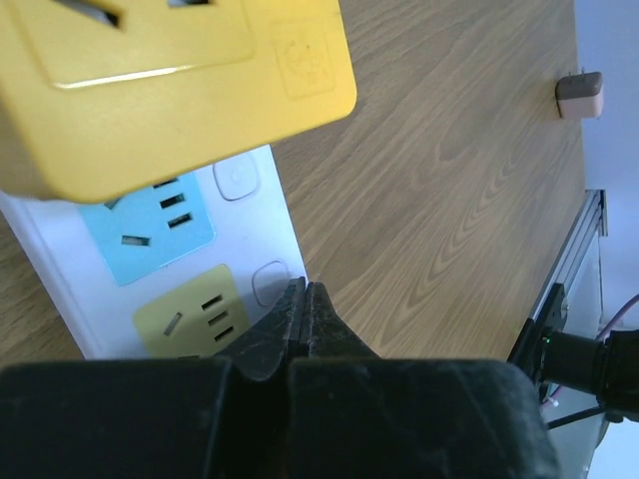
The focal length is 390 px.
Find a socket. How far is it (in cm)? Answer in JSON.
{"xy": [198, 318], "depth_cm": 12.0}
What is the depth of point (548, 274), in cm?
49.4
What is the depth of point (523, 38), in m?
0.37
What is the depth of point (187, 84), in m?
0.06
